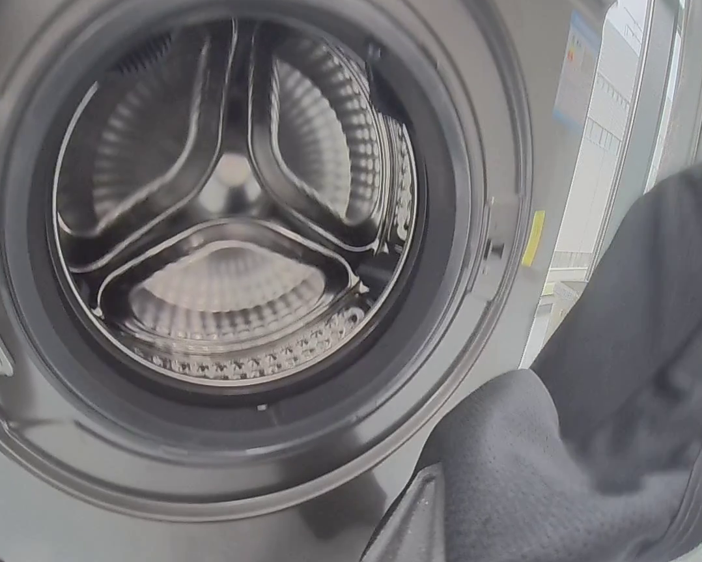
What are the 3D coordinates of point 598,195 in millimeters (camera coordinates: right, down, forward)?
(1277, -476, 1443)

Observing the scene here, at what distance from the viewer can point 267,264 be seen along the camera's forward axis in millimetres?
520

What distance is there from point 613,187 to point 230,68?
1948mm

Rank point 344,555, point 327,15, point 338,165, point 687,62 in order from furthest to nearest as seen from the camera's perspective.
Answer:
point 687,62 → point 338,165 → point 344,555 → point 327,15

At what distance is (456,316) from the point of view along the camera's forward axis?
0.306 meters

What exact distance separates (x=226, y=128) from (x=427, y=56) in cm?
30.6

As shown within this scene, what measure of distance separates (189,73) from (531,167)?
1.368 feet

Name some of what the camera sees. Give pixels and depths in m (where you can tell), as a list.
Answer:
- cloth [617,417]
- drum [228,208]: 0.462 m

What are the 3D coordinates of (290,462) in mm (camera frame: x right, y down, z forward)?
(-60, 158, 283)

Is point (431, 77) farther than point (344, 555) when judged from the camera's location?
No

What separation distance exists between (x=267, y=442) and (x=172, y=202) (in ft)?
1.064

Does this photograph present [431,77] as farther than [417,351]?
No

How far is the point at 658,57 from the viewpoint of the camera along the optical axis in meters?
1.168

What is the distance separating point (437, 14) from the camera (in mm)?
192

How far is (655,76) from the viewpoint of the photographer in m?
1.208

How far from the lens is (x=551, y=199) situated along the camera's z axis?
295 mm

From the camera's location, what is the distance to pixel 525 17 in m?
0.205

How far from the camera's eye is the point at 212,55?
1.273 feet
